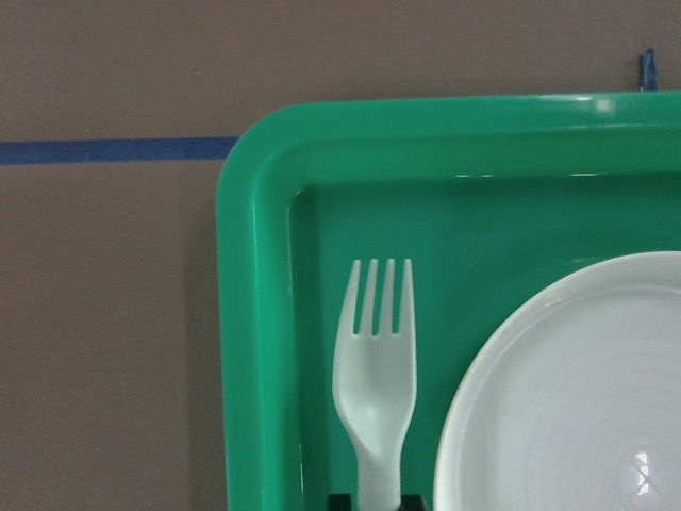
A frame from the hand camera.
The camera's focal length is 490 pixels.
the surface at (303, 49) z distance from camera:
21.3cm.
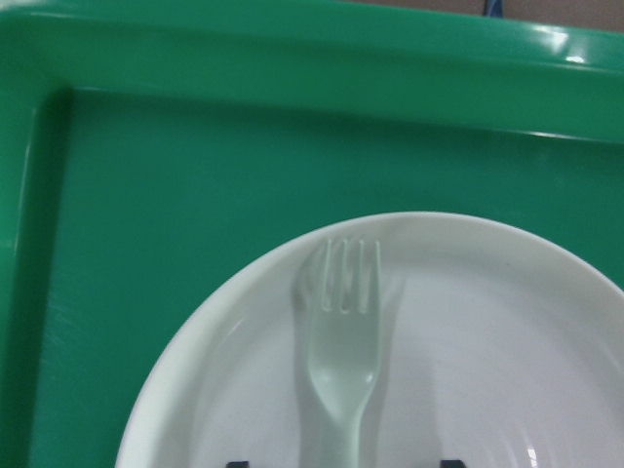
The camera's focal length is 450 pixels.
the surface at (347, 181) z distance from camera:
16.2cm.
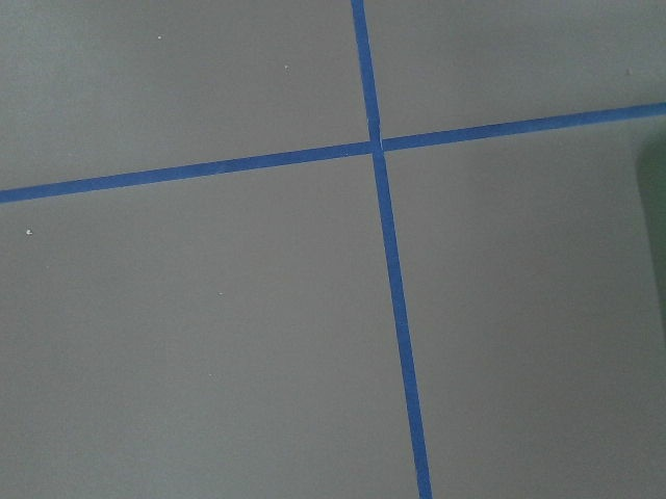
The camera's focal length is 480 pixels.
the surface at (309, 44) z distance from camera:
38.5cm.
